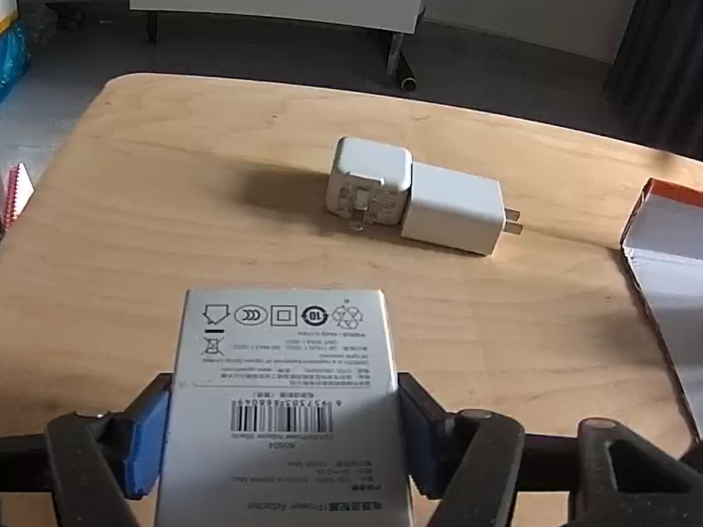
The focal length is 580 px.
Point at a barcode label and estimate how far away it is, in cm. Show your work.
Position in the image: (248, 416)
Edges: (231, 416), (333, 417)
Apparent span = √((333 - 231)² + (417 - 416)²) = 102 px
True span ≈ 2.3 cm
Distance from the camera = focal length × true span / apparent span = 580 × 2.3 / 102 = 13.1 cm
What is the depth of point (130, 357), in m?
0.191
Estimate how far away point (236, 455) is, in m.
0.123
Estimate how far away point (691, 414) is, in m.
0.195
